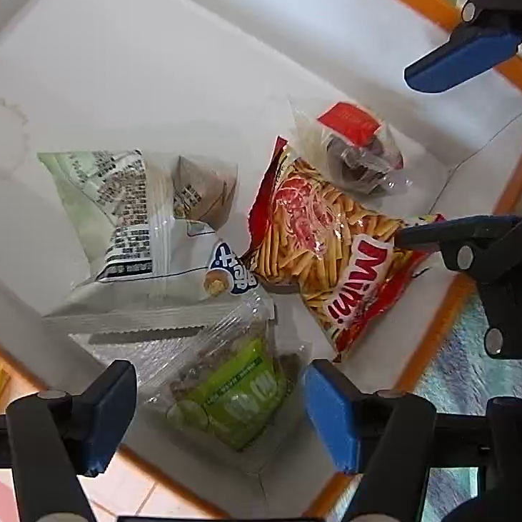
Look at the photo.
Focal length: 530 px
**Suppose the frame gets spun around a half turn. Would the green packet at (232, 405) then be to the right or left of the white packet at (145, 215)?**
left

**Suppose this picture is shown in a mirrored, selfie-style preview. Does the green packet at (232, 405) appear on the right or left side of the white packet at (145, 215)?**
left

